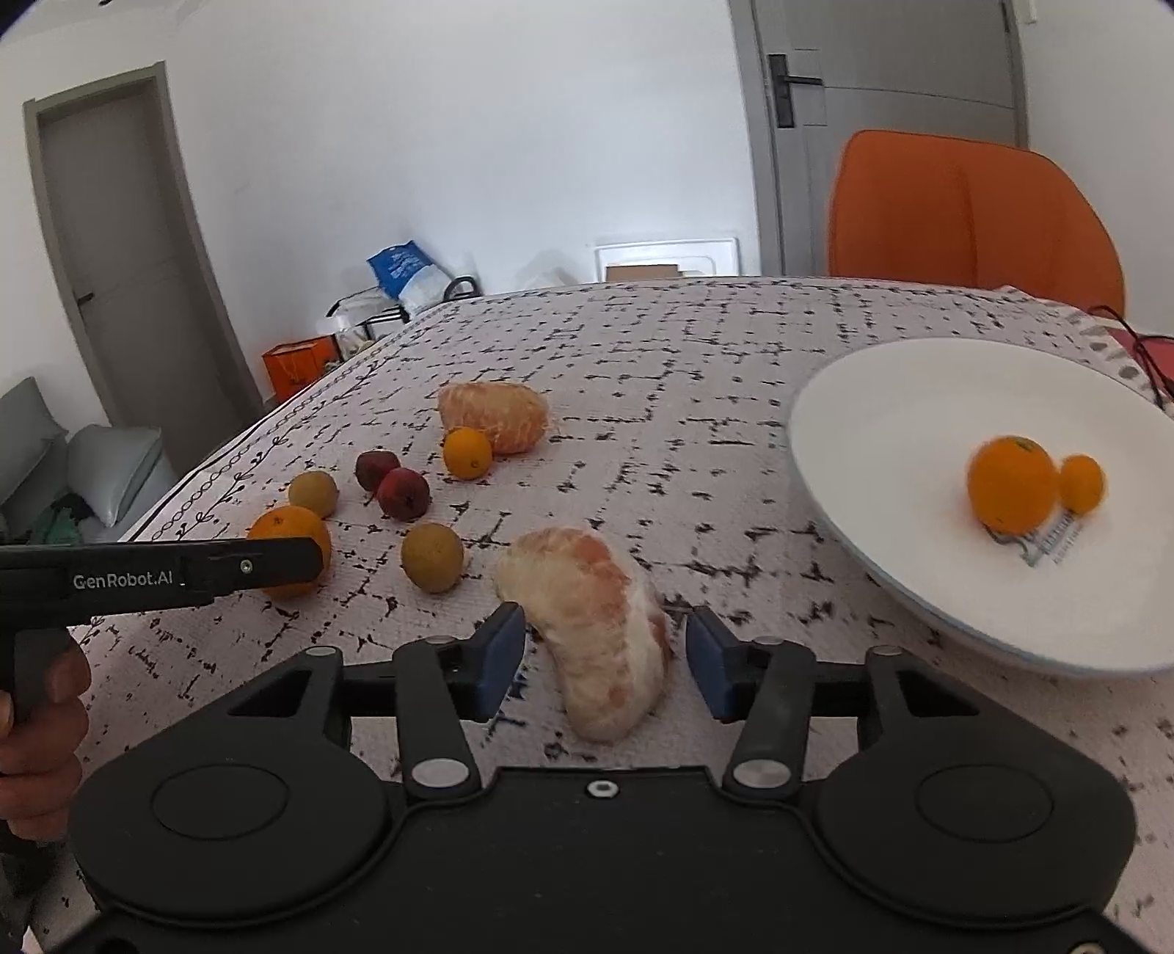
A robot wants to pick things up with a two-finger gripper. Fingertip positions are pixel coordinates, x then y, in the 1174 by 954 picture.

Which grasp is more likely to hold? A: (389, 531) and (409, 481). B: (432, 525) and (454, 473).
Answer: A

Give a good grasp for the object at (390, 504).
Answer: [[365, 508], [452, 500]]

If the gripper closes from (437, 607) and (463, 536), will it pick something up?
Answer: Yes

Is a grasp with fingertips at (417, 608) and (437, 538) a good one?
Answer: Yes

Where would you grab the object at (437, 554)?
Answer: [[388, 575], [492, 563]]

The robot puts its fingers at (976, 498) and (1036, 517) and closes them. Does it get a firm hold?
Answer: No

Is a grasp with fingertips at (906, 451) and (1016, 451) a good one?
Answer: No

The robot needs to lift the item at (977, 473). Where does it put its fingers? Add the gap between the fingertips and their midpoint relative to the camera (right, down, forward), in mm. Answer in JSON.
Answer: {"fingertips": [[938, 481], [1072, 535]], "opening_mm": 62, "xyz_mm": [153, 8, 167]}

